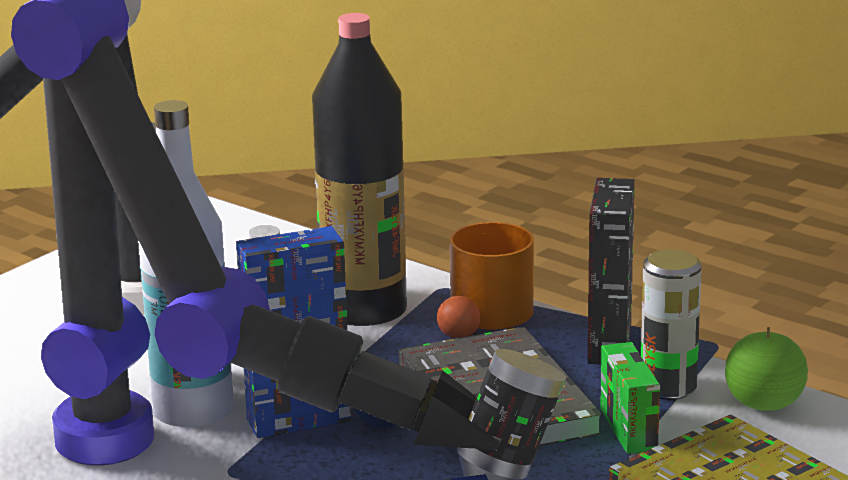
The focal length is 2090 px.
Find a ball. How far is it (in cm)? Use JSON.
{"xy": [458, 317], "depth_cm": 204.9}
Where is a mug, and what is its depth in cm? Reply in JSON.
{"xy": [494, 272], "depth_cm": 206.7}
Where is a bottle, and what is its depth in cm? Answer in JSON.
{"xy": [362, 172], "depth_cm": 204.0}
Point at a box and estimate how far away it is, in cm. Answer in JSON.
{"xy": [629, 397], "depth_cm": 183.8}
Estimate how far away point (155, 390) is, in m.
1.927
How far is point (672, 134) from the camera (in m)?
4.397
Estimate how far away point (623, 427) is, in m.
1.864
